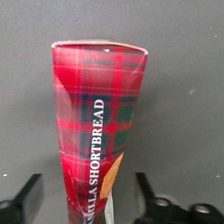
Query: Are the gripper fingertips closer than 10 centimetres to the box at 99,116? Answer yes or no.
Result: yes
